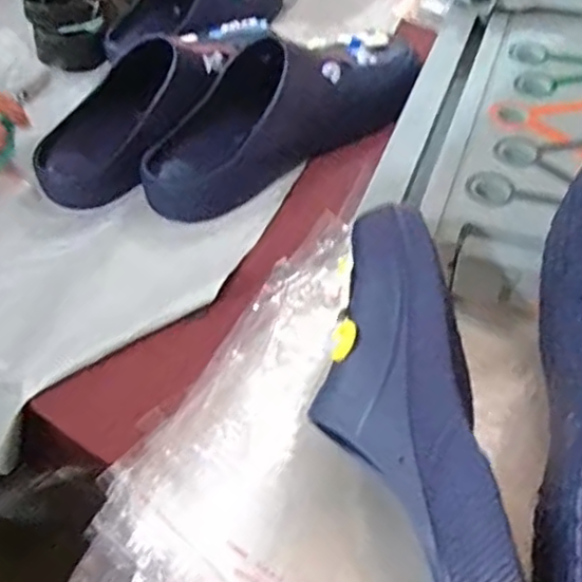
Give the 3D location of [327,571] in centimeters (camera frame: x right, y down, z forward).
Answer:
(2.1, 16.0, 39.9)

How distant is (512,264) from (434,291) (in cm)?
14.4

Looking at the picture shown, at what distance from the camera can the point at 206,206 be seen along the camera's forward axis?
2.164 ft

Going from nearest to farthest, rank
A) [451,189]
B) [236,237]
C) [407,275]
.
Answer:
1. [407,275]
2. [451,189]
3. [236,237]

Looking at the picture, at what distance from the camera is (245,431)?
44.7cm

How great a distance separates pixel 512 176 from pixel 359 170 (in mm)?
151

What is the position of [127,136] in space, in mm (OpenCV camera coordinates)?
(-158, -150, 670)

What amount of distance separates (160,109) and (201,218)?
117mm

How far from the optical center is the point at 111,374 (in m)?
0.55

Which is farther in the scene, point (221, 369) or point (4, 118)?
point (4, 118)

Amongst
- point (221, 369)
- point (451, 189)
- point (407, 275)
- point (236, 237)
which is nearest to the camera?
point (407, 275)

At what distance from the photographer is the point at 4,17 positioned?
94.9cm

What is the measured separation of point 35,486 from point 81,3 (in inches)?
32.05

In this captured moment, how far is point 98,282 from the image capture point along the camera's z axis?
609 millimetres

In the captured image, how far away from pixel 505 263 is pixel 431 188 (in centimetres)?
8.6

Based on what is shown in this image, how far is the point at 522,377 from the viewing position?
0.49m

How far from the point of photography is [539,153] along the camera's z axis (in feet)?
1.92

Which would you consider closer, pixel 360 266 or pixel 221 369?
pixel 360 266

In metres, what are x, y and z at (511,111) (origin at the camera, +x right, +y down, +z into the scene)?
(0.200, -0.163, 0.622)

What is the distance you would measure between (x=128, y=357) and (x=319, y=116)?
0.976 feet

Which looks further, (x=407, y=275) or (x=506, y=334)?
(x=506, y=334)

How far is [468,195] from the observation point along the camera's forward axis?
551mm

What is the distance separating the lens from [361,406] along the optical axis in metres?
0.40
